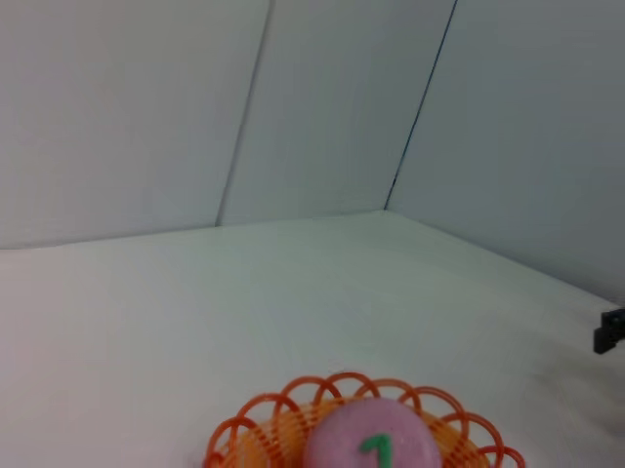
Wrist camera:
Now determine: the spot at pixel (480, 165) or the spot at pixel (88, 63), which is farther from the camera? the spot at pixel (480, 165)
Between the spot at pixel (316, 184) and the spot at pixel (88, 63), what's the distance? 36 cm
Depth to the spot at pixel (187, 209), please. 61 cm
